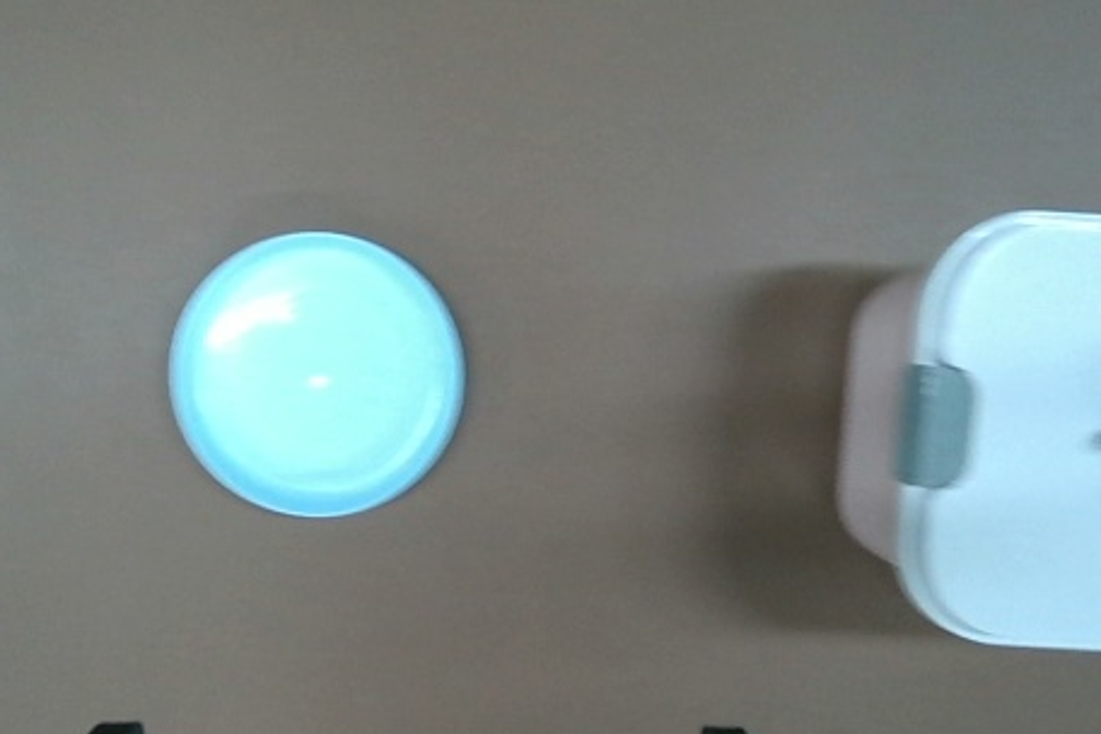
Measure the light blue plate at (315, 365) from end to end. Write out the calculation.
Real size ≈ 19.0 cm
Opposite edges: (170, 374), (462, 374)
Size in pixels = 462 - 170 = 292 px
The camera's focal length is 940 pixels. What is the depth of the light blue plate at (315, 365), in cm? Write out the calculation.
Depth = focal length · real size / size in pixels = 940 · 19.0 / 292 = 61.2 cm
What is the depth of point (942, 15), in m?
0.633
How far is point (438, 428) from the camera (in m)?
0.621
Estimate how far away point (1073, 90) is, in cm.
64.3
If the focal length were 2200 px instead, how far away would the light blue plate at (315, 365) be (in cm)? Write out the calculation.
Depth = focal length · real size / size in pixels = 2200 · 19.0 / 292 = 143.2 cm
